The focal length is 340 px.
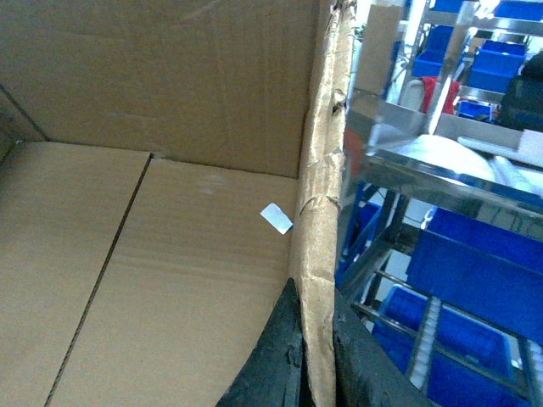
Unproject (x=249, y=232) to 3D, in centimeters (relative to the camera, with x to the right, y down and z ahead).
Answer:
(-2.4, 1.9, 29.8)

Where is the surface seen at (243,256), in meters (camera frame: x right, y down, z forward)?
(-0.028, 0.039, 0.287)

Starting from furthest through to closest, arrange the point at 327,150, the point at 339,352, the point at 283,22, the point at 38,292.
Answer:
1. the point at 38,292
2. the point at 283,22
3. the point at 327,150
4. the point at 339,352

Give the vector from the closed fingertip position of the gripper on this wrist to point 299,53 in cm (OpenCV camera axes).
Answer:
(0.5, -12.2, 11.3)

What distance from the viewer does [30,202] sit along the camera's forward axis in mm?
311

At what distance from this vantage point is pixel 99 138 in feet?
1.082

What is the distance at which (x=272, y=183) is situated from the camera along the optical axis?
324 mm

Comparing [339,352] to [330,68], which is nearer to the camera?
[339,352]

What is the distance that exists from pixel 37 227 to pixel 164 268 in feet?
0.403

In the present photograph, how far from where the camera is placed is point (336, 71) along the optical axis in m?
0.109

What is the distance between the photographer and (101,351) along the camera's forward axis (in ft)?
0.811

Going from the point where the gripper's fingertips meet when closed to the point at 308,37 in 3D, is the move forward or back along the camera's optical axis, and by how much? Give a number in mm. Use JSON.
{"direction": "forward", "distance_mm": 104}

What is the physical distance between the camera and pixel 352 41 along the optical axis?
0.380 ft

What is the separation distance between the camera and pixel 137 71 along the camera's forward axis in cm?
24.6

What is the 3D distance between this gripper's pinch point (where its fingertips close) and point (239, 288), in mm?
181

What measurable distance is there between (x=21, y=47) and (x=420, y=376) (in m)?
0.868

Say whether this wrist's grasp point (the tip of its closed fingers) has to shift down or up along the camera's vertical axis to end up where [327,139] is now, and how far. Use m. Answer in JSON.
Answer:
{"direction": "up", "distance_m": 0.044}

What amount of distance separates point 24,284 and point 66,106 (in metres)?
0.153

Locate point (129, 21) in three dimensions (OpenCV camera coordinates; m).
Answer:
(-0.093, -0.119, 0.213)

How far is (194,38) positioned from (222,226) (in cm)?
15.0

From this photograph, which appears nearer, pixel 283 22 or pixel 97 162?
pixel 283 22

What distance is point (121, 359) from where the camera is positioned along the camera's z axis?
0.245 metres

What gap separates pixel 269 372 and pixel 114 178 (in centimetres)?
30.6

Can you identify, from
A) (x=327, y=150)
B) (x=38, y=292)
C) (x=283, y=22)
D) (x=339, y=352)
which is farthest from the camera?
(x=38, y=292)

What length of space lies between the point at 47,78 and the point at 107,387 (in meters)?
0.238

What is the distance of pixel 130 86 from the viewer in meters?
0.260

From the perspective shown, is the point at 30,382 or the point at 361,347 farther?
the point at 30,382
